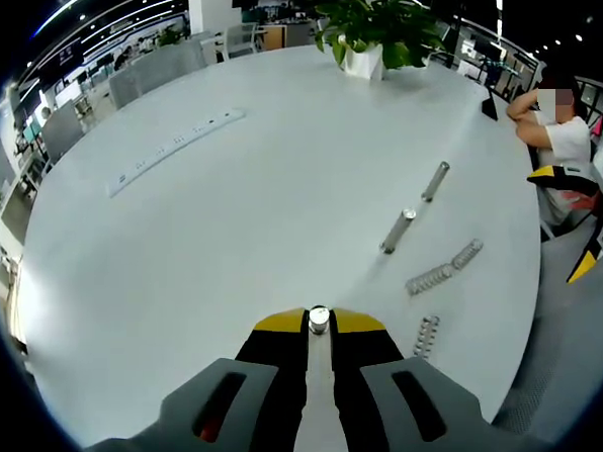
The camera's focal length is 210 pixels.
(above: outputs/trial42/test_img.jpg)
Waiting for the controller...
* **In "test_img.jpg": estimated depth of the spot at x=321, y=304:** 17 centimeters
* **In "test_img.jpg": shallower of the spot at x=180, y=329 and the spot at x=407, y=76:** the spot at x=180, y=329
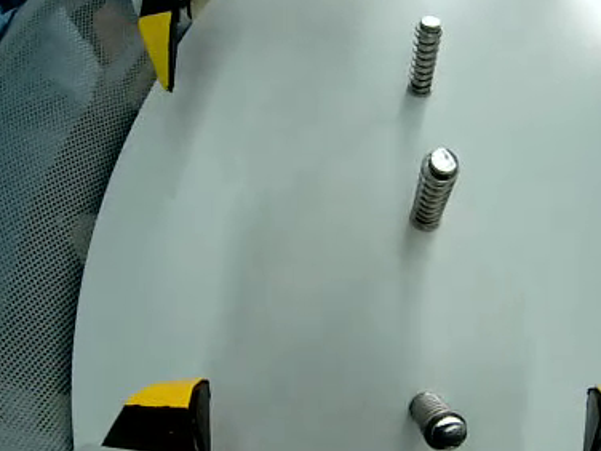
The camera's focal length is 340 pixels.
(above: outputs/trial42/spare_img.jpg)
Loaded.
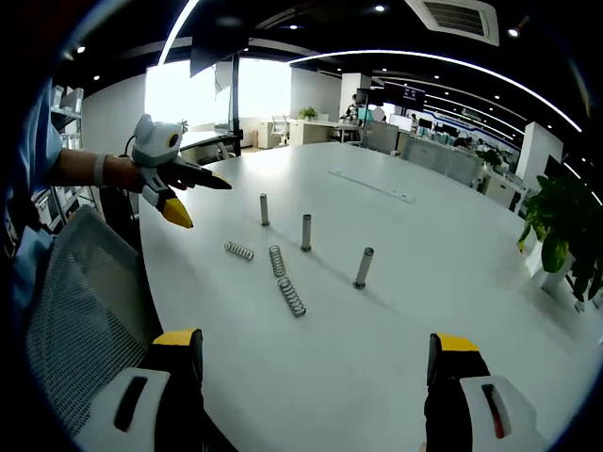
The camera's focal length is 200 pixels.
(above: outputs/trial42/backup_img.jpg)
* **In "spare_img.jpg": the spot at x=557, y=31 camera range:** 22 centimeters
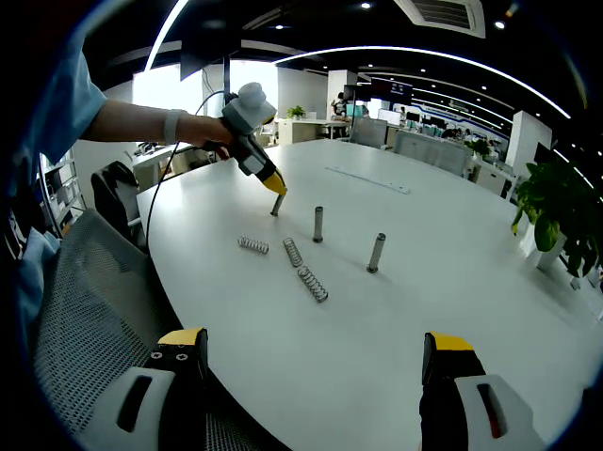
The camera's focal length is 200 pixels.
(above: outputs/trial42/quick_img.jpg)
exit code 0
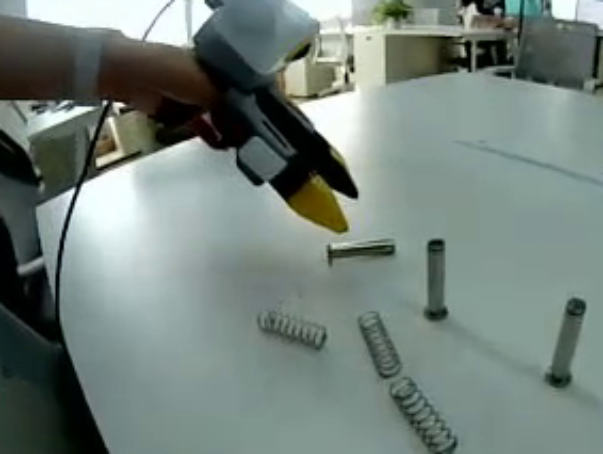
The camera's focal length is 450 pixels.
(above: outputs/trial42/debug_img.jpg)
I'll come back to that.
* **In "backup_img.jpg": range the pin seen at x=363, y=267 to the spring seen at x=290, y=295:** 9 centimeters
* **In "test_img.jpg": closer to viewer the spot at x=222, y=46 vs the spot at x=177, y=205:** the spot at x=177, y=205
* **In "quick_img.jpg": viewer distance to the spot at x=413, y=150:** 97 centimeters
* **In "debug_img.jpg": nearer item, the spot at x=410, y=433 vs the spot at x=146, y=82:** the spot at x=410, y=433
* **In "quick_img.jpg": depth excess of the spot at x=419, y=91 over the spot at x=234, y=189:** 354 centimeters
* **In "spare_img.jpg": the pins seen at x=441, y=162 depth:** 13 centimeters
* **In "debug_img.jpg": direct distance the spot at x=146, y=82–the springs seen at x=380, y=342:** 24 centimeters
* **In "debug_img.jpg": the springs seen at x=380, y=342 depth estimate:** 28 centimeters
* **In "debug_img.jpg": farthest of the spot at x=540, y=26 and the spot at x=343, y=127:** the spot at x=540, y=26
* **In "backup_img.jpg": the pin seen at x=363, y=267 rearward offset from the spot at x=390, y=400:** 10 centimeters
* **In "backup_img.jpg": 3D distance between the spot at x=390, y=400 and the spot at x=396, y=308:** 12 centimeters
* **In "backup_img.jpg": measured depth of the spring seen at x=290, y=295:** 22 centimeters
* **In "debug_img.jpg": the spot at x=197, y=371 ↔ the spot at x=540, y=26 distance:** 257 centimeters
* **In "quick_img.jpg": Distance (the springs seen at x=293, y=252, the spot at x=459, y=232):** 37 centimeters
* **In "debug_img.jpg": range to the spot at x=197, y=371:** 29 centimeters
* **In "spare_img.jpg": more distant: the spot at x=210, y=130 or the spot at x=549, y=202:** the spot at x=210, y=130
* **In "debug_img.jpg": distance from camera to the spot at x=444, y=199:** 47 centimeters
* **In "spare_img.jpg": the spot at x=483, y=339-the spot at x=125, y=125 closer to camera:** the spot at x=483, y=339
